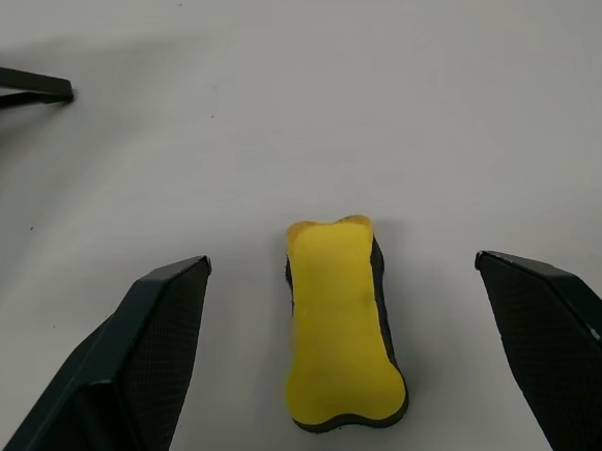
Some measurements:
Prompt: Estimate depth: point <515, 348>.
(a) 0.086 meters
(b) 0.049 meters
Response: (a) 0.086 meters

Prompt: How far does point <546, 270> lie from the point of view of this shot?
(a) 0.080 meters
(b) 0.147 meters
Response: (a) 0.080 meters

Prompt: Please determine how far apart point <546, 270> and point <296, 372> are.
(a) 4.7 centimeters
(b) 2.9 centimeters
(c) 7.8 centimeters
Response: (c) 7.8 centimeters

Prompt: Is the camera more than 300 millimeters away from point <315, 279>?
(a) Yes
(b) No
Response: (b) No

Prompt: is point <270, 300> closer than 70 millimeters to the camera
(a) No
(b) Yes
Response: (a) No

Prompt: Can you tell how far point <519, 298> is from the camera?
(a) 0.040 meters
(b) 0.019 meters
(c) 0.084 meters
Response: (c) 0.084 meters

